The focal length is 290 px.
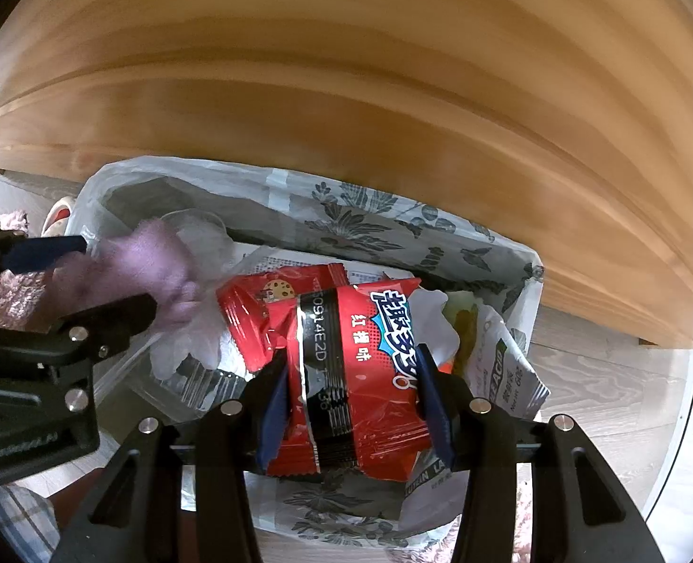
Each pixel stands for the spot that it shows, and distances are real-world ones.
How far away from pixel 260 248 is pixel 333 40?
6.74 inches

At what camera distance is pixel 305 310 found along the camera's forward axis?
0.331 feet

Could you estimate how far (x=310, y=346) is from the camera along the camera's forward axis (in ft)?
0.313

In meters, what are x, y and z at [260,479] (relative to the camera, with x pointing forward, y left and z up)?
(0.153, 0.057, -0.130)

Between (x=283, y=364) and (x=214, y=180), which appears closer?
(x=283, y=364)

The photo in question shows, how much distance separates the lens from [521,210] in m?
0.102

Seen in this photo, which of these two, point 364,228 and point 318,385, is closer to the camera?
point 318,385

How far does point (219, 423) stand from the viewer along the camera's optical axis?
0.215ft

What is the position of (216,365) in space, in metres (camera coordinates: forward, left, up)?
(0.173, 0.086, -0.056)

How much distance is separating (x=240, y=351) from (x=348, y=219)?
0.106m

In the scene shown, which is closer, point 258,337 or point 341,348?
point 341,348

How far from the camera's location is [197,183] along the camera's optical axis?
0.128 meters

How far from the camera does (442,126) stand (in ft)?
0.244

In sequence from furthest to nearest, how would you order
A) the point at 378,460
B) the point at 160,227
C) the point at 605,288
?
1. the point at 605,288
2. the point at 160,227
3. the point at 378,460

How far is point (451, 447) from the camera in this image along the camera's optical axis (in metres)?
0.063

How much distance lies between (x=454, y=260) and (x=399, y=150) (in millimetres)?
88

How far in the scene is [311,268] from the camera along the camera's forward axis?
0.638 feet

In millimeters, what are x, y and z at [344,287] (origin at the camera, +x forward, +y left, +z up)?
(108, 1, -2)

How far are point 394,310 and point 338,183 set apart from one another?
0.061m

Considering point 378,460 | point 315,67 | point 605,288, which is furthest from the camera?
point 605,288

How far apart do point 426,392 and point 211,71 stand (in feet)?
0.413

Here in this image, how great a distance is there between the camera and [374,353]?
0.313 ft

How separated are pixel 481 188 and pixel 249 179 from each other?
101 millimetres
